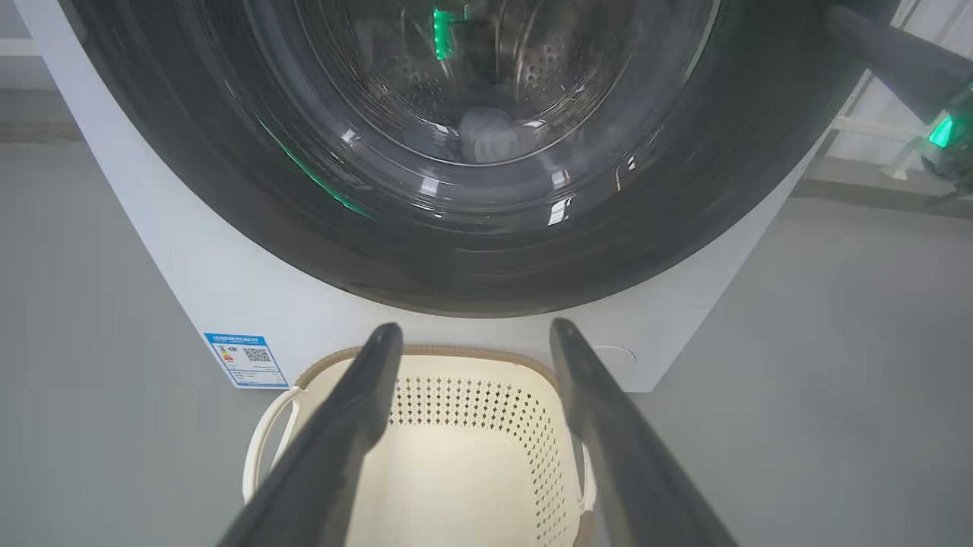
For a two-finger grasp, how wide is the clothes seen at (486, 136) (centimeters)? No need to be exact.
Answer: 4
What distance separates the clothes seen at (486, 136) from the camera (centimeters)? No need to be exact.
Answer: 31
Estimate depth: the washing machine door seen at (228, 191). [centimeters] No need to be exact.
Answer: 26
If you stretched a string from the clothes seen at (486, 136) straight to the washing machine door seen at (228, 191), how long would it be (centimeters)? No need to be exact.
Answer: 20
